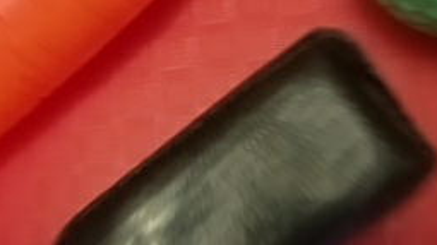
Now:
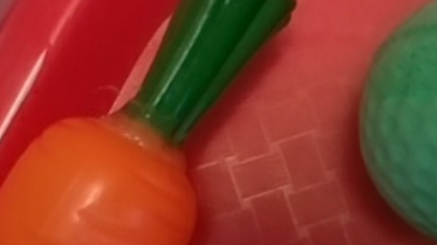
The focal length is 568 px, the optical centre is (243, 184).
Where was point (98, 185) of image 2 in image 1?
out of view
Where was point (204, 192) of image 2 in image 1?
out of view
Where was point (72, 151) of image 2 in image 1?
out of view
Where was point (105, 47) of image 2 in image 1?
out of view
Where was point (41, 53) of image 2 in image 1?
out of view
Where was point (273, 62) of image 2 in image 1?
out of view
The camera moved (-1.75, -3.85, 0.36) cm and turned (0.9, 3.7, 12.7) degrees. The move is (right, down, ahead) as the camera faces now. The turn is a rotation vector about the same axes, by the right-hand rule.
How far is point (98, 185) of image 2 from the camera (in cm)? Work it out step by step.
Same point in image 1: out of view, so can't triangulate
Depth by eye ~ 8.0 cm
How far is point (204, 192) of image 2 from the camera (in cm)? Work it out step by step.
Same point in image 1: out of view, so can't triangulate
Depth by eye ~ 10.6 cm
